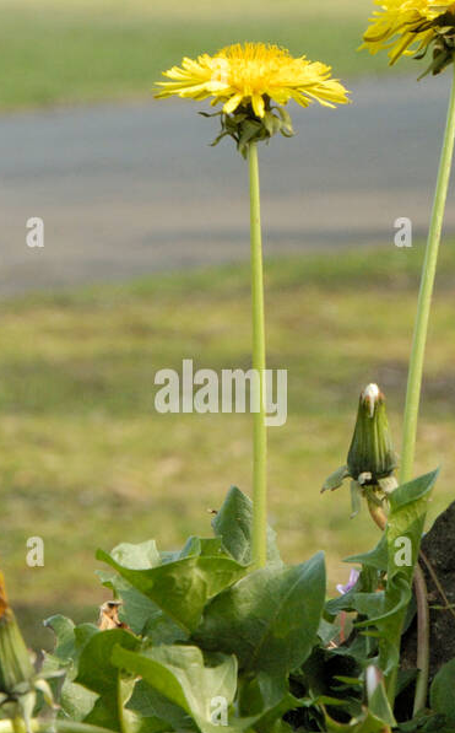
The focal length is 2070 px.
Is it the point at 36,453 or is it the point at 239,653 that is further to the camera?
the point at 36,453

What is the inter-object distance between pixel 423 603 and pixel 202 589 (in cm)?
26

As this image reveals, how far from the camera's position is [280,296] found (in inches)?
377

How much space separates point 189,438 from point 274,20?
12.2m

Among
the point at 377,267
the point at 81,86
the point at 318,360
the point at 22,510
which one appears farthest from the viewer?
the point at 81,86

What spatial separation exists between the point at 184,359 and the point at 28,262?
2361 millimetres

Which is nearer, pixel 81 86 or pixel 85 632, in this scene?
pixel 85 632

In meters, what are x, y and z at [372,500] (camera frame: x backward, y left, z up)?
(-2.45, -0.17, -0.16)

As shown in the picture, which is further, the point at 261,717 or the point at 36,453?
the point at 36,453

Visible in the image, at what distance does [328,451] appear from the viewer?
709 cm

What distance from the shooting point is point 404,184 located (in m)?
12.6

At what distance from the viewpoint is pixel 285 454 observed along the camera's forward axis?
707cm

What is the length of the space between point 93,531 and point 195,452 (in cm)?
99

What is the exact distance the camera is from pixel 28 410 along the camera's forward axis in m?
7.69

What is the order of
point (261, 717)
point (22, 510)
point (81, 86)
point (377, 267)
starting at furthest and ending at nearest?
point (81, 86)
point (377, 267)
point (22, 510)
point (261, 717)

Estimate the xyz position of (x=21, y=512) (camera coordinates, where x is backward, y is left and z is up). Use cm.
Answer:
(-653, 65, -46)

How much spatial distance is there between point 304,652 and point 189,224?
9159mm

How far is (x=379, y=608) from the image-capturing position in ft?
8.06

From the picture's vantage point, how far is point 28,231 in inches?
433

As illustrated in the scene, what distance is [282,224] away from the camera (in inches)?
451

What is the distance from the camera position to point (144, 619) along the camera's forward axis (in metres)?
2.33

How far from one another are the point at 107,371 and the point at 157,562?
18.9ft

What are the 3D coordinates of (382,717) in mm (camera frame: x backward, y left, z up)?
(-2107, -158, -358)
